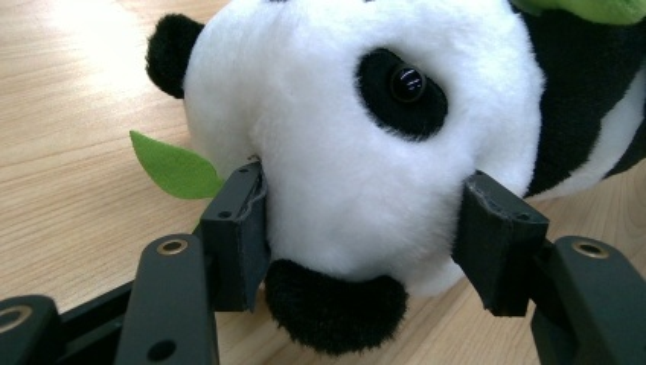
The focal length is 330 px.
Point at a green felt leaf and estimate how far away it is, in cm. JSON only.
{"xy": [180, 171], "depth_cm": 13.6}
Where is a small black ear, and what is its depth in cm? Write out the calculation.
Position in the image: (171, 41)
Endpoints: (148, 47), (188, 58)
Size in the image = sqrt((188 - 148)**2 + (58 - 47)**2) = 41 px
Physical size ~ 1.6 cm
Distance = focal length * physical size / size in the image = 330 * 1.6 / 41 = 12.9 cm
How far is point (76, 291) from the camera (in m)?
0.115
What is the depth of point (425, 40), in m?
0.091
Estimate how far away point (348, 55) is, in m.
0.089
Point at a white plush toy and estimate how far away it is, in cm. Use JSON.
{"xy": [383, 96], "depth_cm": 9.1}
